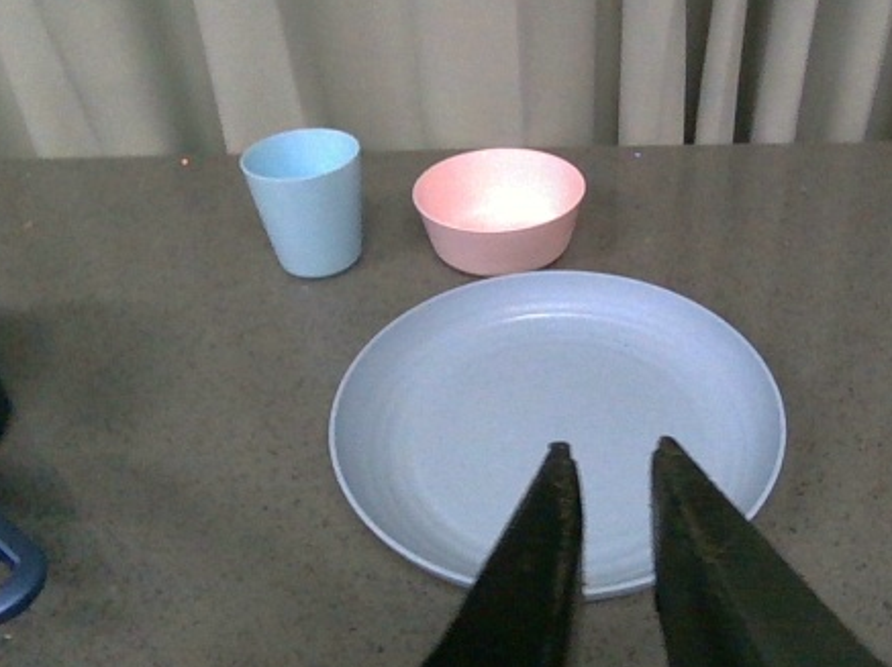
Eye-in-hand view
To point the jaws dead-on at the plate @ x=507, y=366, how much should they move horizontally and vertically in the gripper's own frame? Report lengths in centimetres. It's 3.1 centimetres to the left and 20.2 centimetres down in the gripper's frame.
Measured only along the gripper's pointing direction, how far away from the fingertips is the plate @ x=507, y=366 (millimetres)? Approx. 296 millimetres.
